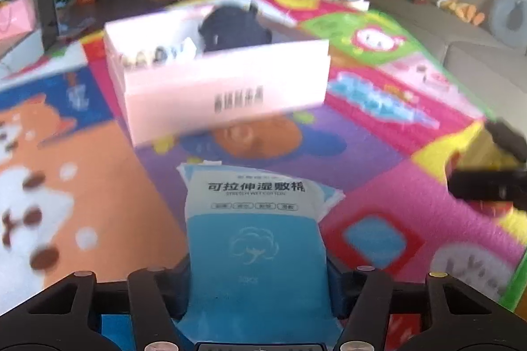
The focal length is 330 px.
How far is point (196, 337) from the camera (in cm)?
9.8
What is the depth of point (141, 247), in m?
0.185
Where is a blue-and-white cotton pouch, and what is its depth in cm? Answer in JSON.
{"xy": [258, 231], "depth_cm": 11.8}
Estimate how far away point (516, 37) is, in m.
1.152
